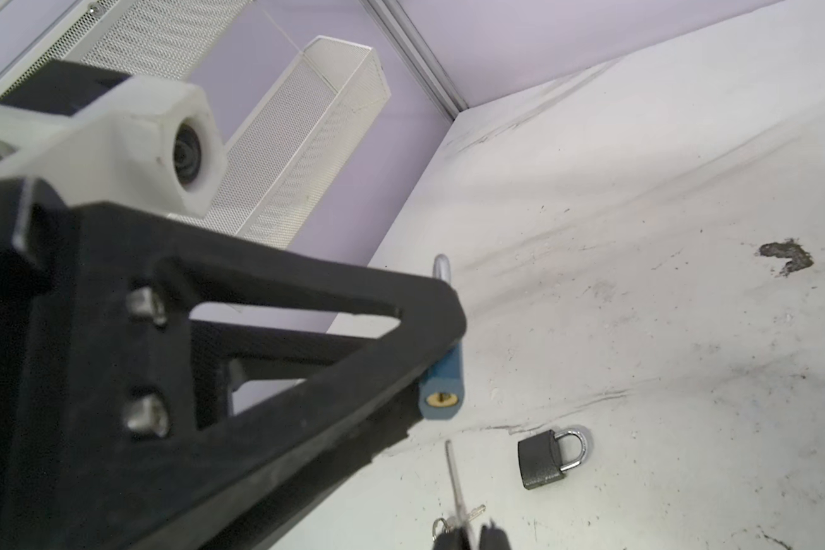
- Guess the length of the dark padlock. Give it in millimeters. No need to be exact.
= 50
